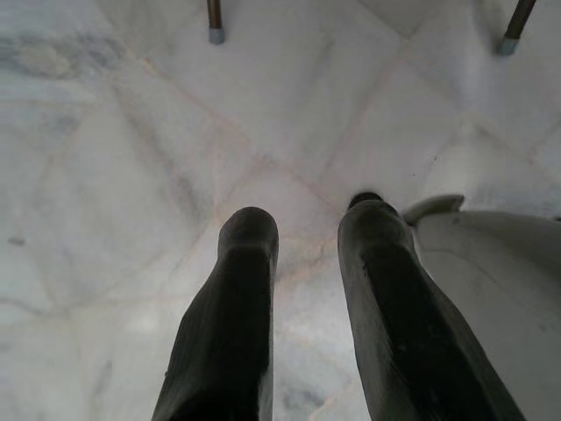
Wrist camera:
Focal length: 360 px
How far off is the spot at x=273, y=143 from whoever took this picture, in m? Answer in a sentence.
The picture puts the spot at x=273, y=143 at a depth of 0.597 metres.
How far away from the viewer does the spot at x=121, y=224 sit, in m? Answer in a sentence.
The distance from the camera to the spot at x=121, y=224 is 0.635 metres.
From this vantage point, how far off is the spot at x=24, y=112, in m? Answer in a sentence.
Along the camera's viewing axis, the spot at x=24, y=112 is 0.623 metres out.
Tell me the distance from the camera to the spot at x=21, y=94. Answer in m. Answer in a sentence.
By my estimate, the spot at x=21, y=94 is 0.619 metres from the camera.
